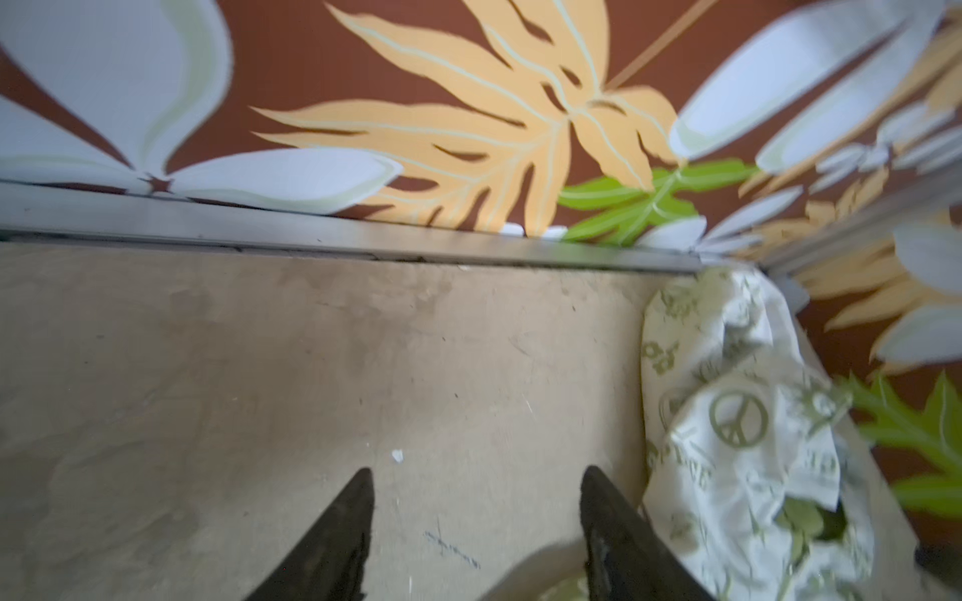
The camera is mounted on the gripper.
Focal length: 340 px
Give the horizontal offset in the image from the fingertips to the cloth at (753, 472). Use meters.
0.144 m right
What's the range from the camera to the cloth at (753, 472), in meters?
Approximately 0.177 m
